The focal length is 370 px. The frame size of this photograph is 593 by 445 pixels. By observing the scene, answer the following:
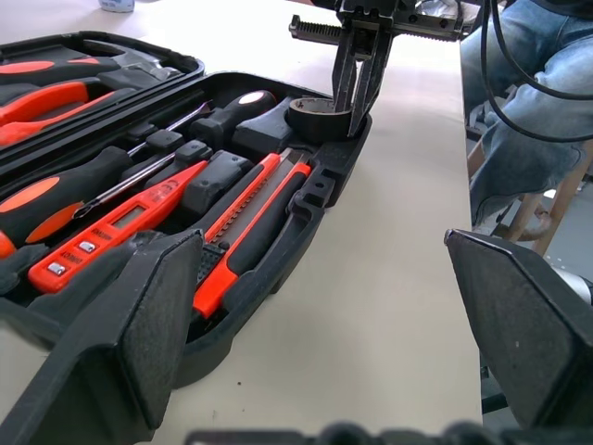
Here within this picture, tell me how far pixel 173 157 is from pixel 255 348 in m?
0.125

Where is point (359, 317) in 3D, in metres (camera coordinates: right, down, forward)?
(0.030, 0.043, 0.166)

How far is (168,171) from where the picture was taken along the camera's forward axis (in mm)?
205

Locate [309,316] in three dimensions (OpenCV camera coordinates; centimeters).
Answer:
(0.7, 4.2, 16.5)

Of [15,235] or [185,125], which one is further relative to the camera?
[185,125]

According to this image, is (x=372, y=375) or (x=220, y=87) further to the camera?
(x=220, y=87)

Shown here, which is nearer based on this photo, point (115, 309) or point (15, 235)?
point (115, 309)

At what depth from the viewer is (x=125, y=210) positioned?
0.561ft

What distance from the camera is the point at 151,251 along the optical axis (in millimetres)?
79

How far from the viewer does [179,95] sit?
26.5 centimetres

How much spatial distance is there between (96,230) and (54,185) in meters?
0.037

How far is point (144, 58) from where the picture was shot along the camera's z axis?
312 mm

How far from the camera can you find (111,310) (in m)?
0.063

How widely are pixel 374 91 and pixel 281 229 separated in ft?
0.418

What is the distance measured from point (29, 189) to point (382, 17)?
0.223 metres

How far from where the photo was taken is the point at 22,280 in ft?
0.452

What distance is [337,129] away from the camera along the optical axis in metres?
0.244

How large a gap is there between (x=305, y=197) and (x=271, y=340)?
0.072 m

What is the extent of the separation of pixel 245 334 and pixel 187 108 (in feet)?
0.602

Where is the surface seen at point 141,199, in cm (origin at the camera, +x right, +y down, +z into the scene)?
(-7.5, -1.1, 17.7)

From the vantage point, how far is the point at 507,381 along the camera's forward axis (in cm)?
7.4

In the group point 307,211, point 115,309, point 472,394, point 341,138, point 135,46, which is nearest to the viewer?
point 115,309

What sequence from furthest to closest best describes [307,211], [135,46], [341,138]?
[135,46], [341,138], [307,211]
